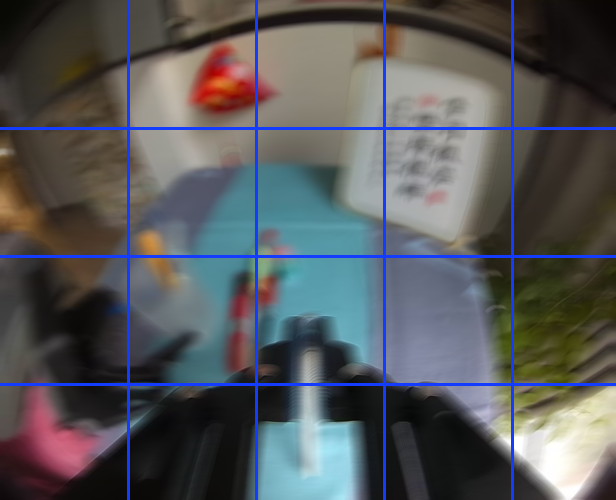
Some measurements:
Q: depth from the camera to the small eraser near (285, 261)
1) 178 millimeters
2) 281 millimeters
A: 2
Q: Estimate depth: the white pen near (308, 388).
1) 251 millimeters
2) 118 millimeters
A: 2
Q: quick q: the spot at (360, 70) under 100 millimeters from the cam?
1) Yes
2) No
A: 2
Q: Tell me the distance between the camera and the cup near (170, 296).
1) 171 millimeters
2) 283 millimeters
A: 1
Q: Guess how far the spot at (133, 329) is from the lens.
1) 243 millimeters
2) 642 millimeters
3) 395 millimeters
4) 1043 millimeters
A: 1
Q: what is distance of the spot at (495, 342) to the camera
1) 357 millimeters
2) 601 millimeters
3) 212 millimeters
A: 1
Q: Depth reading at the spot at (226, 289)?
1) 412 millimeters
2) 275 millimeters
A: 2
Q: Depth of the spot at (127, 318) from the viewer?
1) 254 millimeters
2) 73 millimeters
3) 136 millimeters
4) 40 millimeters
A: 1
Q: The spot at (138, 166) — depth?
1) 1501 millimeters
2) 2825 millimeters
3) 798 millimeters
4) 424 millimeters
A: 3
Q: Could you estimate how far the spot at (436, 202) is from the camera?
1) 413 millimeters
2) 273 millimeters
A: 2
